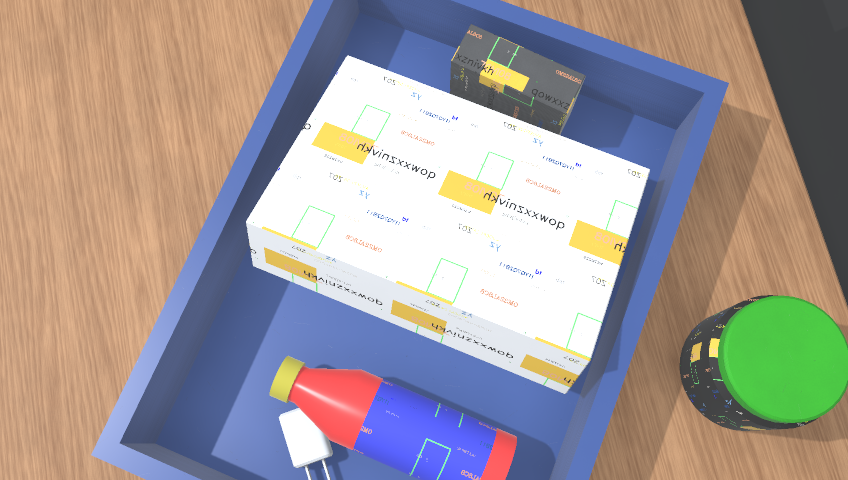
How distant is the box at (451,222) from the jar at (765,364)? Answer in mm. No need to be exact.
Around 218 millimeters.
How much distance separates the camera from the spot at pixel (785,279)? Answer in mm. No need to be exact.
Around 638 millimeters.
What distance is the spot at pixel (545,3) from the camera at? Answer in mm. No need to be exact.
Around 695 millimeters.
How far is it from the spot at pixel (545,3) over to the spot at pixel (843,27)? Answer in mm. No need to be exact.
Around 629 millimeters.
Identify whichever of the plug at (305,440) and the spot at pixel (843,27) lies farther from the camera.
The spot at pixel (843,27).
How far is the bottle at (395,424) away from the plug at (305,440)? Answer in mm. No need to be exact.
Around 75 millimeters.
Estimate depth: the box at (451,222). Answer in mm. No need to be exact.
Around 558 millimeters.
